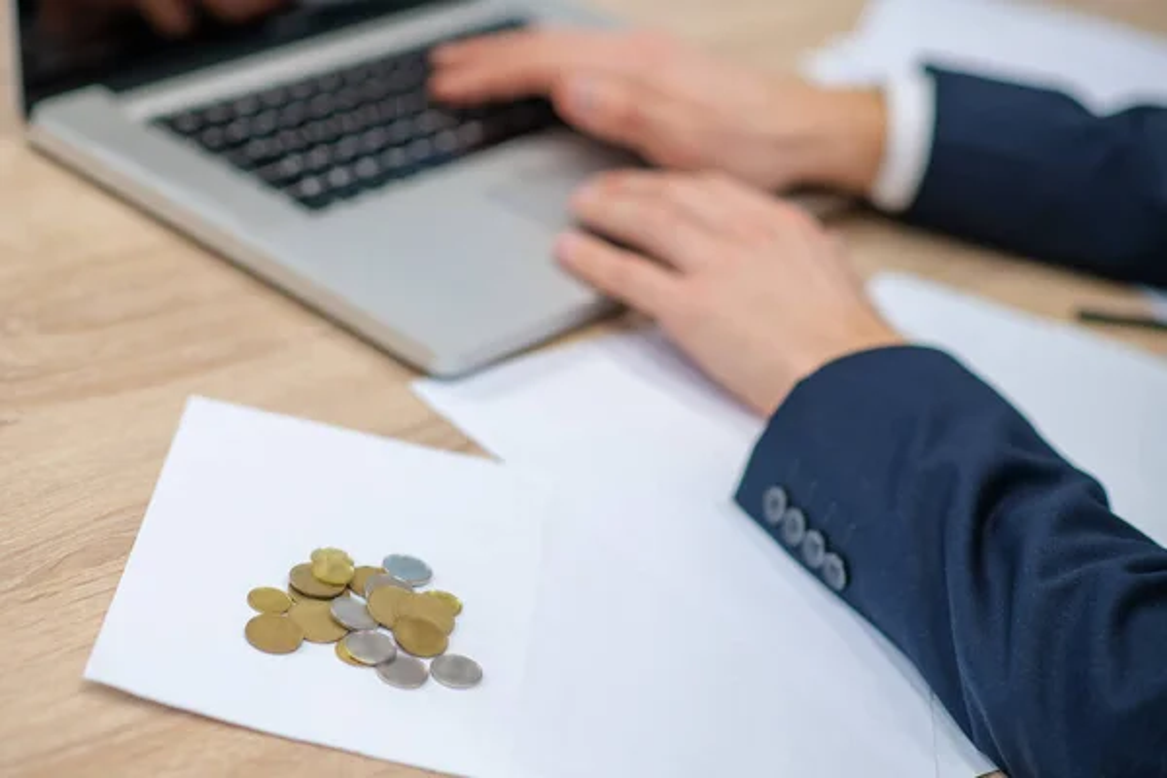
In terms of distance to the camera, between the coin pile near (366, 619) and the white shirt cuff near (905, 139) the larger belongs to the white shirt cuff.
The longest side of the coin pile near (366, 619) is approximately 9.5 cm.
